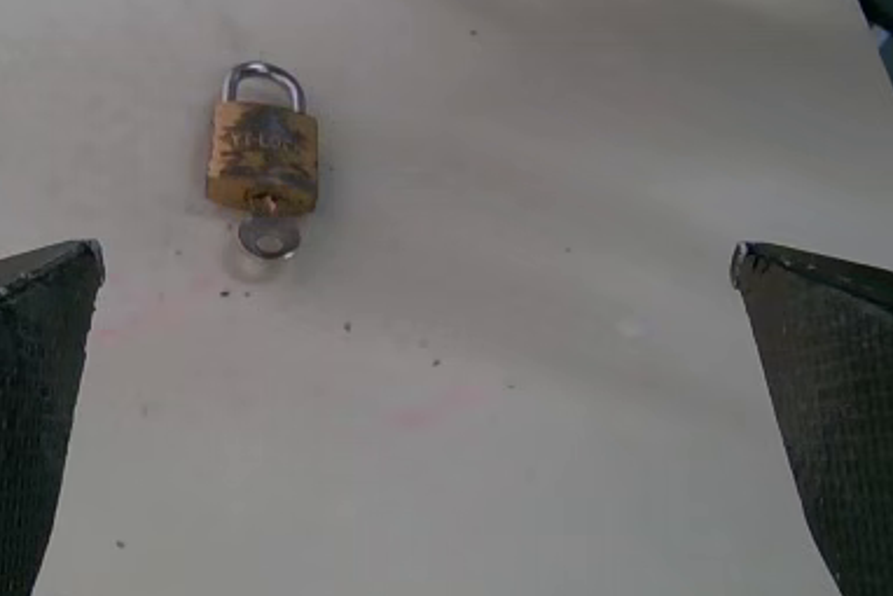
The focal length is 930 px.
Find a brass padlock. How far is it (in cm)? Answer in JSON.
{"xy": [265, 146], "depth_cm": 19.7}
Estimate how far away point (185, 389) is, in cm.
16.1
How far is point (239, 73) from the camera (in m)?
0.213
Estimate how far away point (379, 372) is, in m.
0.173
